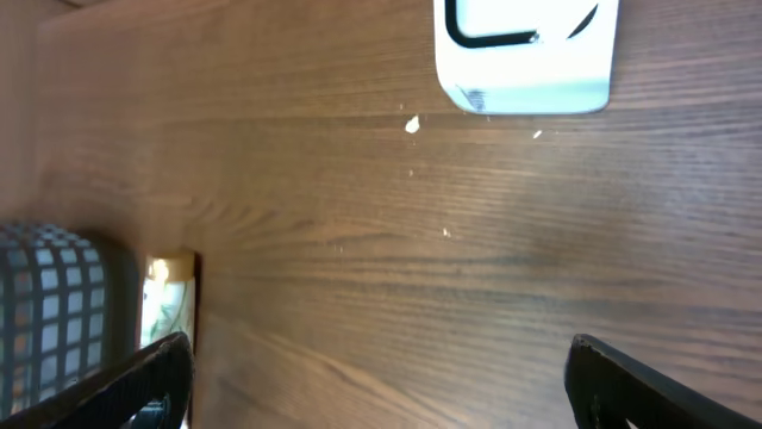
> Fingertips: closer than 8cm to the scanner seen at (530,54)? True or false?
false
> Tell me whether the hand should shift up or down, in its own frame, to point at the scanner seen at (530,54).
up
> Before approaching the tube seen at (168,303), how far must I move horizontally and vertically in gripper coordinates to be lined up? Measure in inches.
8.4in left, 6.8in down
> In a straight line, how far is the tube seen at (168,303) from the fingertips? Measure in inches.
14.4in
